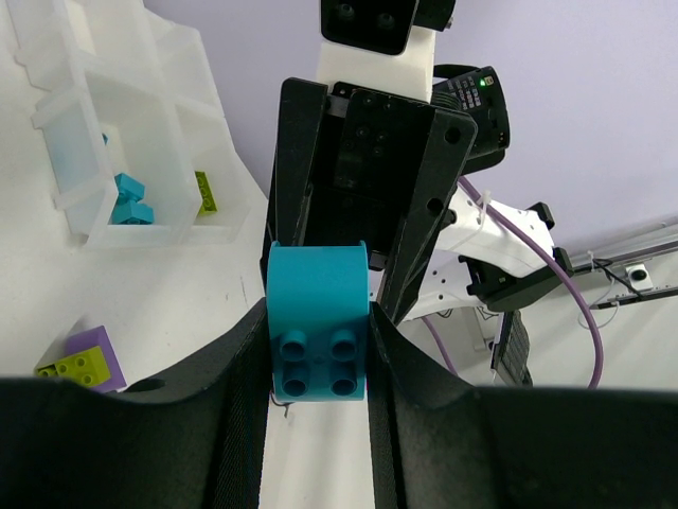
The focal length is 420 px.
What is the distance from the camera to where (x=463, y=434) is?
4.2 centimetres

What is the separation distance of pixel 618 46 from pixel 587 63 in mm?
42

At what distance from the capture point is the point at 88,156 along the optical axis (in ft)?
1.289

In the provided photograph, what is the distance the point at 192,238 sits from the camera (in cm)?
53.4

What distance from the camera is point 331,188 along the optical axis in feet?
0.674

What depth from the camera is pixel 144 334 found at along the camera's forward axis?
46.4 cm

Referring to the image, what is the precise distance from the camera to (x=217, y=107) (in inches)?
23.67

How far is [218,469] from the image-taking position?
0.073 meters

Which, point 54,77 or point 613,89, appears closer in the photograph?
point 54,77

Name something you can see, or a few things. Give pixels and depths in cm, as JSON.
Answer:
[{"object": "cyan curved lego", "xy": [318, 337], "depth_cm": 12.5}]

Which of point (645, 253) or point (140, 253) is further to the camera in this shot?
point (645, 253)

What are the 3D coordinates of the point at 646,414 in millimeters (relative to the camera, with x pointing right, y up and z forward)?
(25, -12, 33)

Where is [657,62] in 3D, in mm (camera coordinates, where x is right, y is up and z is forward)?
(481, 293, 617)

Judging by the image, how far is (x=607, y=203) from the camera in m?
0.764

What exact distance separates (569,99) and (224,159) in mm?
556

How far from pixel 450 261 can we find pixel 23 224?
476 mm

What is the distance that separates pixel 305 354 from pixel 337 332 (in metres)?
0.011

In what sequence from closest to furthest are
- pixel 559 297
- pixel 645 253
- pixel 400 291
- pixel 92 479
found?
pixel 92 479
pixel 400 291
pixel 645 253
pixel 559 297
